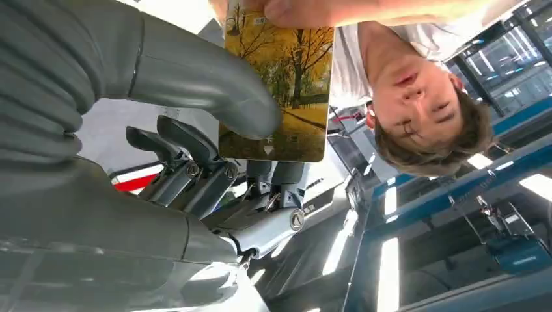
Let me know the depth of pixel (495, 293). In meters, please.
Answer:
About 1.80 metres.
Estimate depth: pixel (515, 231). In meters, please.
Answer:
About 1.68 metres.
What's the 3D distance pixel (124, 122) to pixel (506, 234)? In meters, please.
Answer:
About 2.86 metres.
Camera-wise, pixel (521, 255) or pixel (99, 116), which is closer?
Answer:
Pixel (521, 255).
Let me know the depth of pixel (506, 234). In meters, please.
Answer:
About 1.72 metres.
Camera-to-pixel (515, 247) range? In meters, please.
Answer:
About 1.65 metres.
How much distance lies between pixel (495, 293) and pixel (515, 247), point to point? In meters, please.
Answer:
About 0.38 metres.
